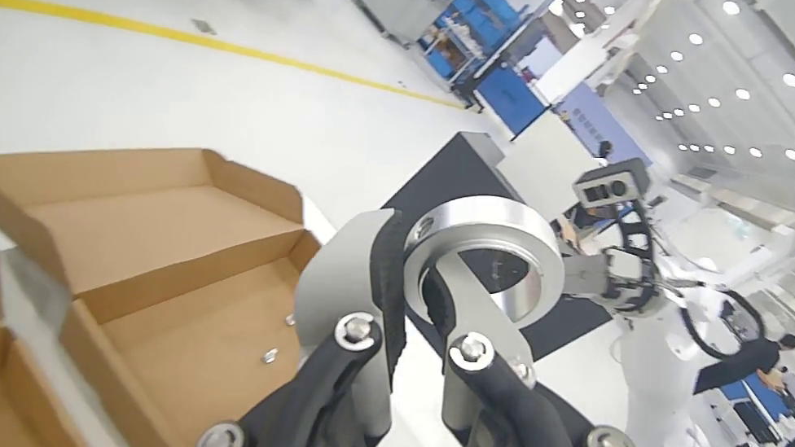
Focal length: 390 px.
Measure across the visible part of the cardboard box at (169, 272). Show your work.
Actual span: about 34.0 cm
Endpoints: (62, 342), (296, 190)
Span in pixels = sqrt((296 - 62)^2 + (342 - 190)^2) = 279 px
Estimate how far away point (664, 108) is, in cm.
682.6
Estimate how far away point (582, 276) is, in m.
0.384
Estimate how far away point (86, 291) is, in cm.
33.0
